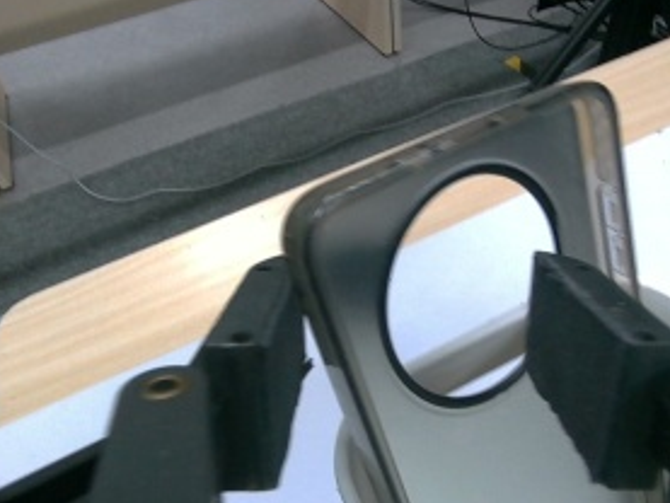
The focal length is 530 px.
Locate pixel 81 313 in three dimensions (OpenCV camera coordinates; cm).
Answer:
(-14.5, 3.6, 31.3)

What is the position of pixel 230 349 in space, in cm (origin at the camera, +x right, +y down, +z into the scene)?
(-1.4, 1.3, 7.1)

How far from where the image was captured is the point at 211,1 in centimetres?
212.2

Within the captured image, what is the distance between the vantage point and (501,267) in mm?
258

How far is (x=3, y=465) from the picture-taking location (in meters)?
0.232

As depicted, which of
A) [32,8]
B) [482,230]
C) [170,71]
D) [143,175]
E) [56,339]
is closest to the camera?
[482,230]

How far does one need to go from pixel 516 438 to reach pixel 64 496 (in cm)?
8.5

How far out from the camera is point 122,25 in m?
2.080

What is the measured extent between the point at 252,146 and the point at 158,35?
84.4 centimetres

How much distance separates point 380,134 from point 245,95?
479 millimetres

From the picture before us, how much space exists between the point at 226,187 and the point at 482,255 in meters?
1.175

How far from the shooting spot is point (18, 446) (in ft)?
0.779

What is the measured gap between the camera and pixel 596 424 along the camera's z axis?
0.074 metres

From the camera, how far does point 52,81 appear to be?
6.116 feet

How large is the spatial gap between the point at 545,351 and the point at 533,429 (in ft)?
0.091

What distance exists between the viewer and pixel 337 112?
4.989ft

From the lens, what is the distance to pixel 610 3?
1.243 metres

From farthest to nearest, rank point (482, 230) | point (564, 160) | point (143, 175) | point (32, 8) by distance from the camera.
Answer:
point (143, 175) → point (32, 8) → point (482, 230) → point (564, 160)

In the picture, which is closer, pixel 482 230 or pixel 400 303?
pixel 400 303

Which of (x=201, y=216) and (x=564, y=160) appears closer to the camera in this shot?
(x=564, y=160)

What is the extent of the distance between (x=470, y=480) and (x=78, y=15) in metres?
1.469

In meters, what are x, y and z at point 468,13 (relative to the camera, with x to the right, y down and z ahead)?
(0.462, -0.822, 1.784)
